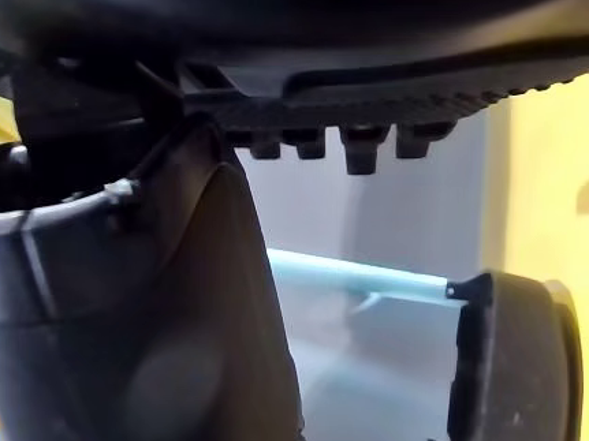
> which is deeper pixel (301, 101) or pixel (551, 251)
Pixel (551, 251)
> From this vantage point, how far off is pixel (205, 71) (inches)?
Around 2.6 inches
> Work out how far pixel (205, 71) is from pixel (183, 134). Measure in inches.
Around 0.6 inches
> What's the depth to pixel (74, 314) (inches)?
Around 2.0 inches
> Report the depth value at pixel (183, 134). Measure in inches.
Around 2.3 inches
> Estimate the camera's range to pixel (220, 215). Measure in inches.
Around 2.5 inches
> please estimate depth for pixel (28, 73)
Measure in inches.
Around 2.4 inches
